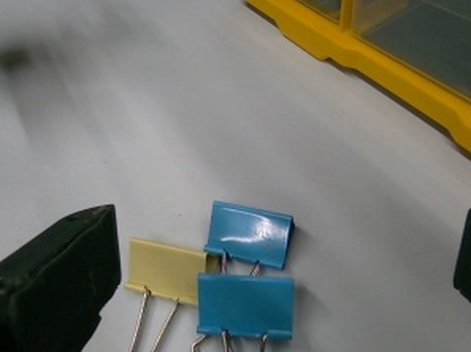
- If this photo were turned upside down, would the pale yellow clip at 165,270 show up to the right or left of the blue clip at 249,232?
- Right
- If you cut the photo vertically between the pale yellow clip at 165,270 and the blue clip at 249,232, would the blue clip at 249,232 be on the right-hand piece?
- Yes
